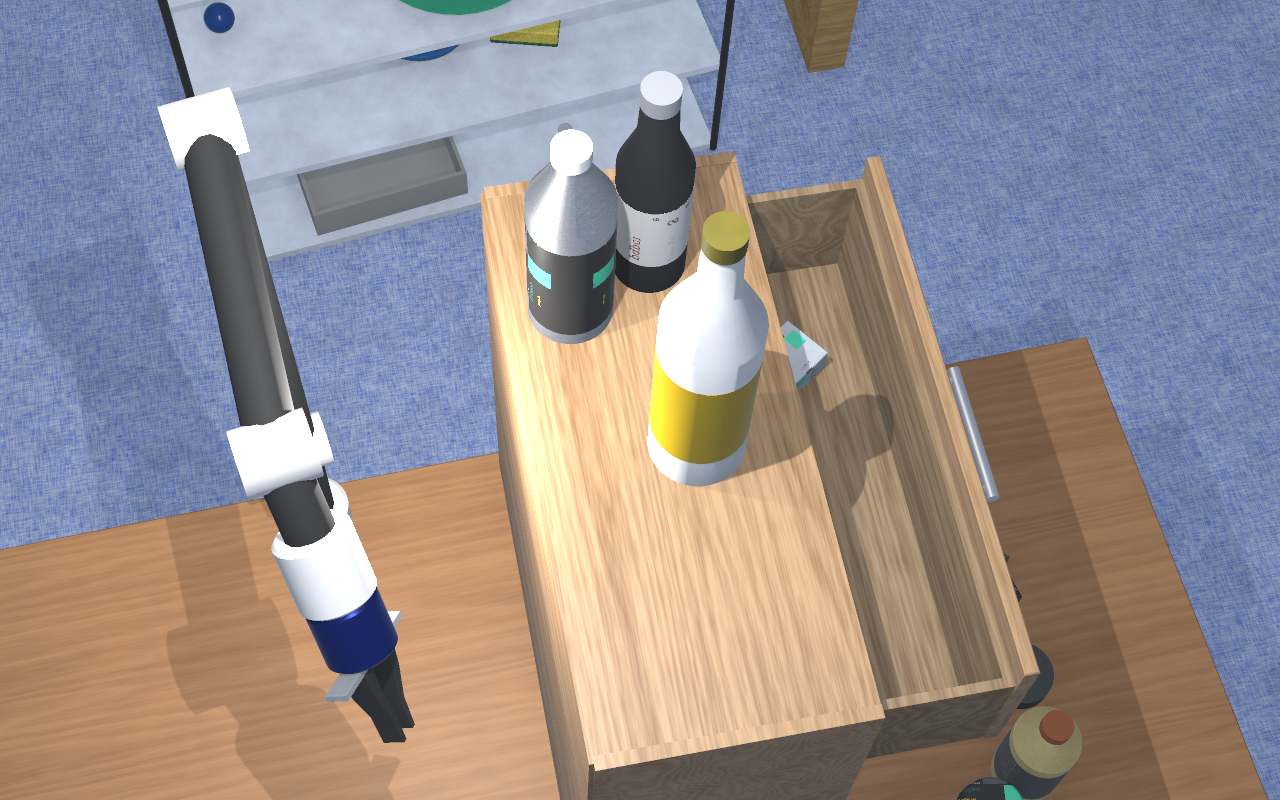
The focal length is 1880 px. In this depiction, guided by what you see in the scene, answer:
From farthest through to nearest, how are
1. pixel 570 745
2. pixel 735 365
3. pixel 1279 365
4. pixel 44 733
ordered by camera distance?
pixel 1279 365, pixel 44 733, pixel 570 745, pixel 735 365

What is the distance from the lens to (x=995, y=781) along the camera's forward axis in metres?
1.768

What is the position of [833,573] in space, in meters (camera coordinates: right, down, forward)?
(0.145, 0.130, 1.408)

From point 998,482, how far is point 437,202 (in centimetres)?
132.2

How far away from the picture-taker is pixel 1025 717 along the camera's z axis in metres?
1.791

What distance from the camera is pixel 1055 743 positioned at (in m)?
1.749

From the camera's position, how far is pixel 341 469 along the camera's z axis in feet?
9.344

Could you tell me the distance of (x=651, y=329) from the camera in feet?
4.920

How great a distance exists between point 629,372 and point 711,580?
0.185 meters

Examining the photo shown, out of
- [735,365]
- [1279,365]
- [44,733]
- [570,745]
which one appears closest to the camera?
[735,365]

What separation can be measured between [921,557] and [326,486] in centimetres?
62.9

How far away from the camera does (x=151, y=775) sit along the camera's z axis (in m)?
1.845

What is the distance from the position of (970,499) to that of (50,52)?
7.340 ft

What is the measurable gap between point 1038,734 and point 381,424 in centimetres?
138.8

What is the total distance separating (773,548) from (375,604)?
1.002 ft

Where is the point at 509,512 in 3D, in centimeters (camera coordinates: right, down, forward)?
(-13.5, 11.7, 195.4)

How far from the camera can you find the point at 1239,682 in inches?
107.96

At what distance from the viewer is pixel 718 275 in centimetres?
120.8

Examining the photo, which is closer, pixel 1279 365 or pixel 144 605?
pixel 144 605

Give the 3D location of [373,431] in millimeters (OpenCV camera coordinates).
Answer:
(-408, 48, 2880)

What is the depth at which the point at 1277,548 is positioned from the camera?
9.328 ft

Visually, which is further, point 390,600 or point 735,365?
point 390,600
